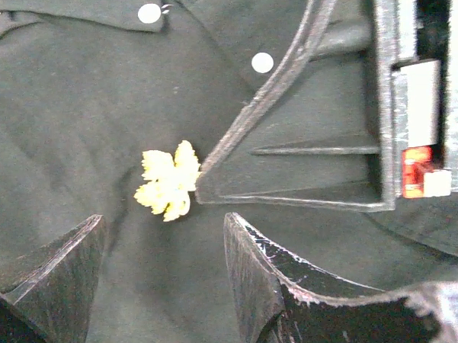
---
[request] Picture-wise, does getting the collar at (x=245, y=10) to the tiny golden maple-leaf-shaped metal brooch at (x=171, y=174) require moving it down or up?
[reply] Down.
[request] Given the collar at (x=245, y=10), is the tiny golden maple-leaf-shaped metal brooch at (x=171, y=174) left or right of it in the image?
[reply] Left.
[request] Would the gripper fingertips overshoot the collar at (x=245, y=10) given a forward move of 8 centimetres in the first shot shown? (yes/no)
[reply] No.
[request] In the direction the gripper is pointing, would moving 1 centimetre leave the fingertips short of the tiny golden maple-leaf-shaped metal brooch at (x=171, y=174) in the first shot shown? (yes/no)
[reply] Yes.
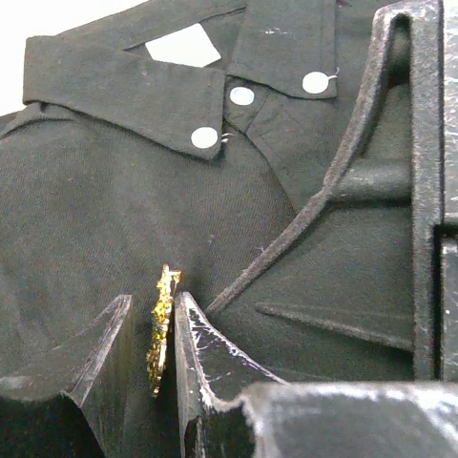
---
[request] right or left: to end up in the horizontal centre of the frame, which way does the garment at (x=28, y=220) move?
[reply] Right.
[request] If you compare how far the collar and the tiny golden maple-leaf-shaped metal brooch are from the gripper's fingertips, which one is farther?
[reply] The collar.
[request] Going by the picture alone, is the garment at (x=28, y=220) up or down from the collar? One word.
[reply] Down.
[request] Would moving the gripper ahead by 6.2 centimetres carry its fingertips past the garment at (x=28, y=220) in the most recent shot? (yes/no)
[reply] Yes.
